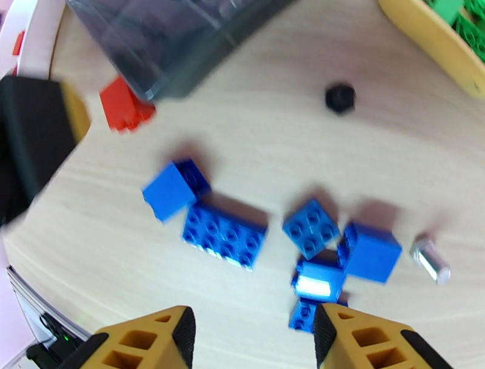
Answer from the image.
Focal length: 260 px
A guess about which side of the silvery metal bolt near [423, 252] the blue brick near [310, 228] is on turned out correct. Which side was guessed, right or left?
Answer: left
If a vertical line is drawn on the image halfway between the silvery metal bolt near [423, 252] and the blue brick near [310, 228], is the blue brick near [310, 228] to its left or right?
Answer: left
